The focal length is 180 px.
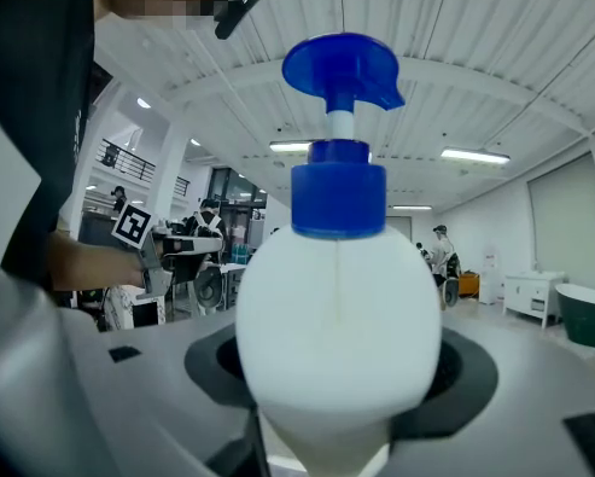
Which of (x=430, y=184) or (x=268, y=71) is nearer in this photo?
(x=268, y=71)

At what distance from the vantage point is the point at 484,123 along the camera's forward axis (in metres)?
1.27

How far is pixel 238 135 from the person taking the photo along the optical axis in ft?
8.82

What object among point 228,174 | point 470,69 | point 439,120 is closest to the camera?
point 470,69

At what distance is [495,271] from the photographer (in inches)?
96.71

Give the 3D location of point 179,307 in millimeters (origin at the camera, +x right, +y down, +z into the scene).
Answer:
(-1637, 958, 2353)

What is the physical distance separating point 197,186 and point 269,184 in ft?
20.84

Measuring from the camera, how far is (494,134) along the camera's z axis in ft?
4.45

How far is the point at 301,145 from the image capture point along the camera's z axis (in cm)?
222.9

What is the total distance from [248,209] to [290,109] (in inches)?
261.80

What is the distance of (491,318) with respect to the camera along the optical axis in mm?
1912

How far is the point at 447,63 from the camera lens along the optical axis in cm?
81.3

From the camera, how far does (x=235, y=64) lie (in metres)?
1.35

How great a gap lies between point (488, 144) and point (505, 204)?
1738 mm

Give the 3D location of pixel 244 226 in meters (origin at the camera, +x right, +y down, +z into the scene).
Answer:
(-2.412, -0.516, 8.337)

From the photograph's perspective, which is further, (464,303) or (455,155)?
(464,303)

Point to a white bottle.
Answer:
[339, 321]

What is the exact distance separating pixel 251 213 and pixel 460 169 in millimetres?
7670
